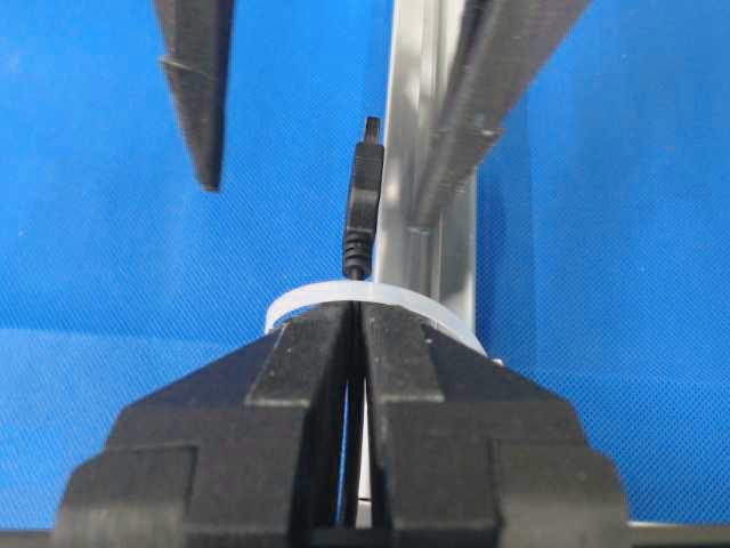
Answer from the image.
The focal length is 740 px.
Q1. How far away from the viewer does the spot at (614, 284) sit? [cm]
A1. 24.5 cm

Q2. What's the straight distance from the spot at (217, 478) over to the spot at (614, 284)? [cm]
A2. 20.2 cm

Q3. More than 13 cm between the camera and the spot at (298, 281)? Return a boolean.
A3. true

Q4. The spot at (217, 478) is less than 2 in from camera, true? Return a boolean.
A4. false

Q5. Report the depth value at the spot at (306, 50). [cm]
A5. 29.6 cm

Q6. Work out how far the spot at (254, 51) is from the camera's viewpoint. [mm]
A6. 296 mm

